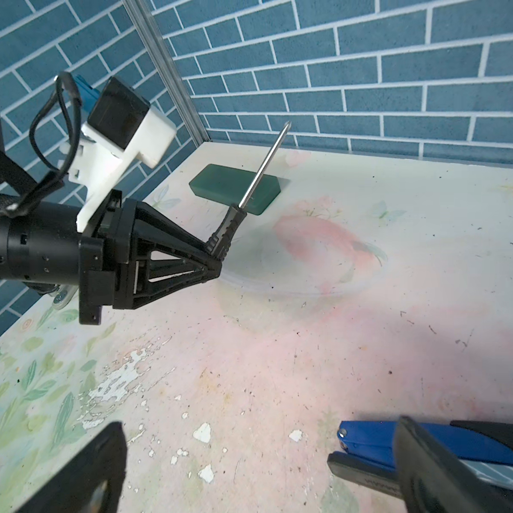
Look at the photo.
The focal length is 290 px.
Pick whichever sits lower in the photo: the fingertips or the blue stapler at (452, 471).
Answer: The blue stapler at (452, 471) is lower in the photo.
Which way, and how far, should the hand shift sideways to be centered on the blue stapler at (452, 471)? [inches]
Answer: 2 in right, more or less.
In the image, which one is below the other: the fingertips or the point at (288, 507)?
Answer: In the image, the point at (288, 507) is below the fingertips.
